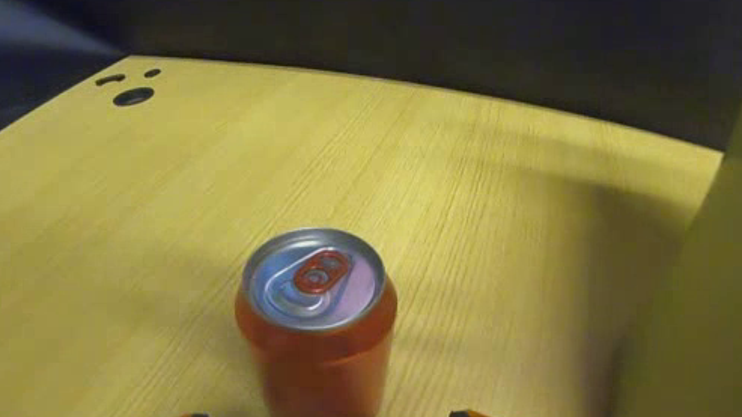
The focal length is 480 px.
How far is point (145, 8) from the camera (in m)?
0.555
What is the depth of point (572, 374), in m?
0.246
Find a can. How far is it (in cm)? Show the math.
Pixel: (316, 333)
Opposite edges: (244, 336), (392, 336)
Apparent size = 392 - 244 = 148 px
Actual size ≈ 5.5 cm
Distance from the camera = focal length × actual size / apparent size = 480 × 5.5 / 148 = 17.8 cm
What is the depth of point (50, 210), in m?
0.390
